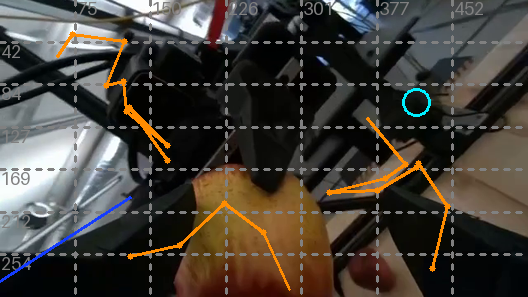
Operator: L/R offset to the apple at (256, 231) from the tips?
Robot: Left 1.5 cm.
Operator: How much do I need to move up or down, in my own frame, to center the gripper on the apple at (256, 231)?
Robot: Down 1.0 cm.
